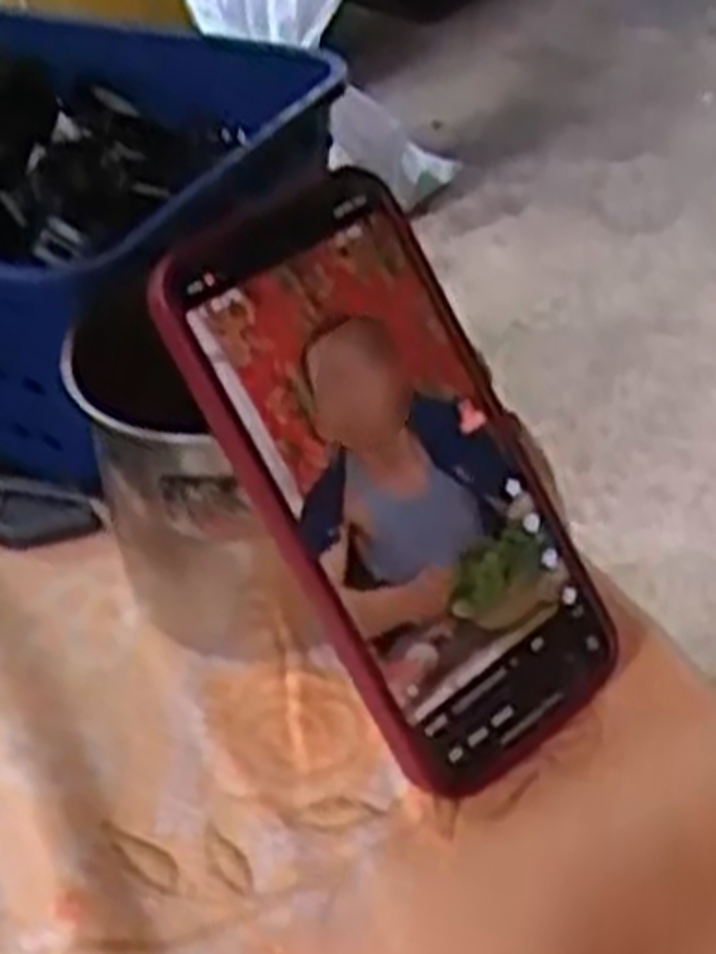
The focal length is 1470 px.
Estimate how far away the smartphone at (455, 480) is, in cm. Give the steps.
Edge pixels: (246, 210), (532, 749)
True size across the line of sight ≈ 15.9 cm
Size in the image = √((532 - 246)² + (749 - 210)²) = 610 px
Distance = focal length × true size / size in the image = 1470 × 15.9 / 610 = 38.3 cm
